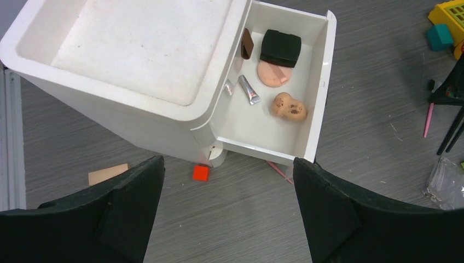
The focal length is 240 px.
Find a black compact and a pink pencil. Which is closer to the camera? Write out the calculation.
Black compact: at (280, 46), depth ≈ 39.8 cm
Pink pencil: at (430, 107), depth ≈ 47.6 cm
Comparison: 39.8 < 47.6
Closer to the camera: black compact
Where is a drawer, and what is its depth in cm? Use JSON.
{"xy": [256, 134], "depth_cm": 38.3}
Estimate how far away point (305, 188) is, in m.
0.125
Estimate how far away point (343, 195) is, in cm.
8.4
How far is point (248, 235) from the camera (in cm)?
41.4
